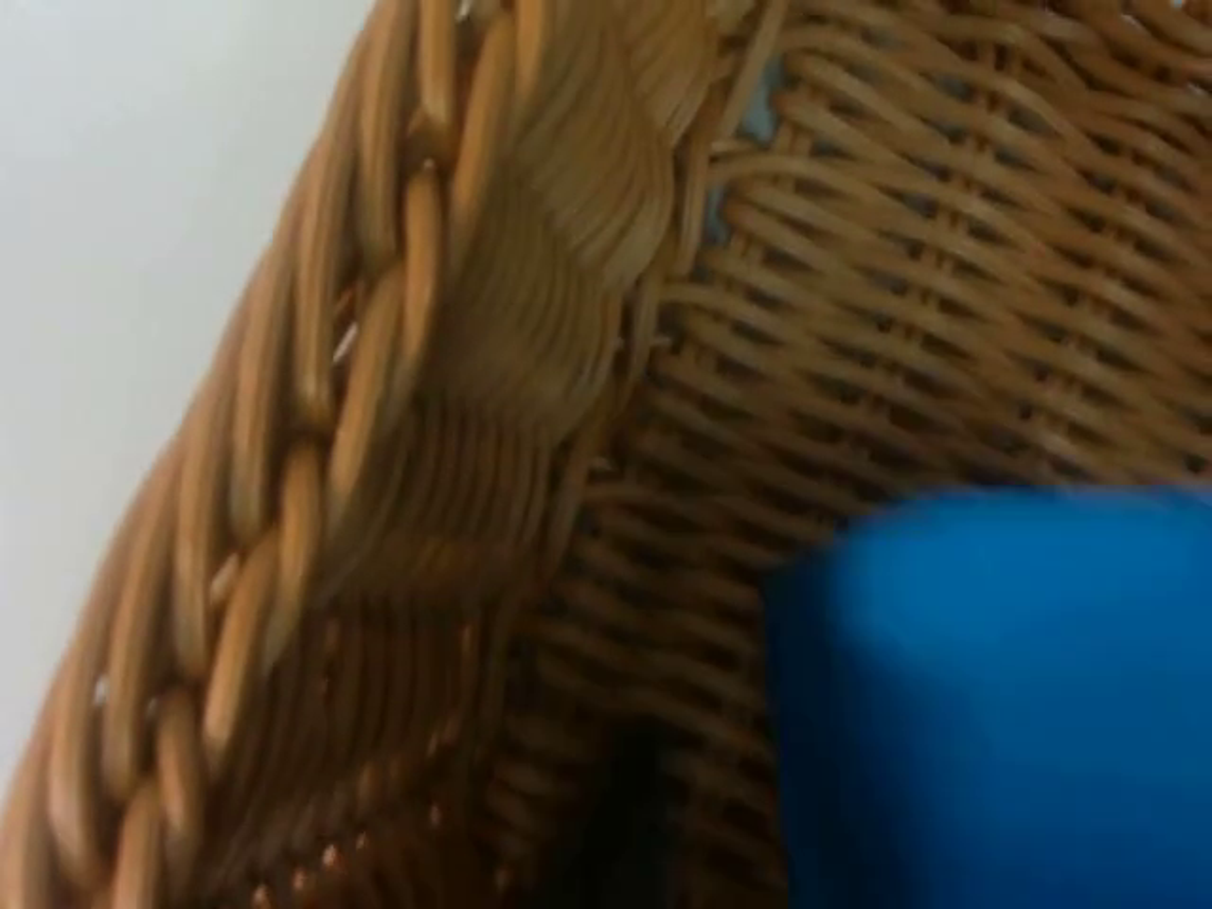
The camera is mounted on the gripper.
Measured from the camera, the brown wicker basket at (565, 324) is 135 millimeters away.
